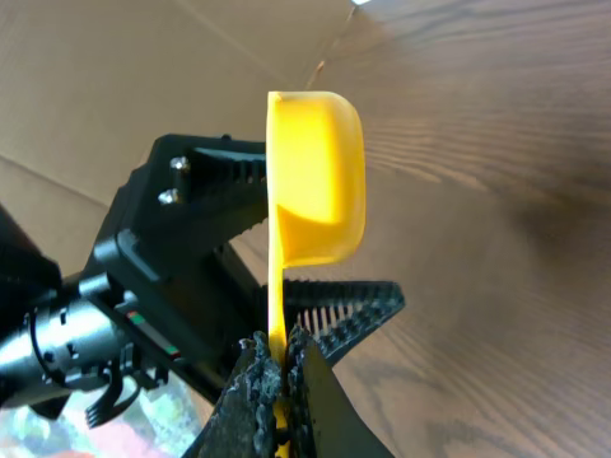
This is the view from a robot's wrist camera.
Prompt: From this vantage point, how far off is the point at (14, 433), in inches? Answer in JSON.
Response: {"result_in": 29.8}

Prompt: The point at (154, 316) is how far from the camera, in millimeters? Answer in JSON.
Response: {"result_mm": 143}

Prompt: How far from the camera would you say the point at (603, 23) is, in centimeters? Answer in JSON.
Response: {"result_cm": 40.2}

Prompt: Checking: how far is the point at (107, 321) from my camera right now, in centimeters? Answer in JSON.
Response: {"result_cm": 16.4}

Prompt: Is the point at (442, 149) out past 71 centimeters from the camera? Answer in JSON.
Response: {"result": false}

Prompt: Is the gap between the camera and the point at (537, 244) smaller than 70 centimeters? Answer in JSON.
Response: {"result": true}

